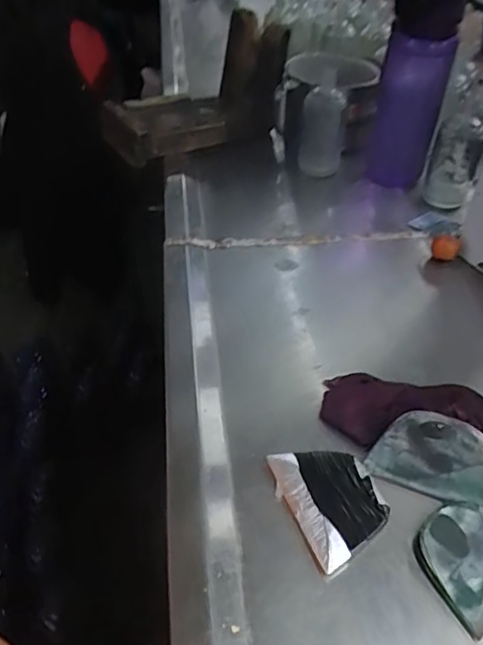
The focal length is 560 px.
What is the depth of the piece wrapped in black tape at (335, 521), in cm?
37.2
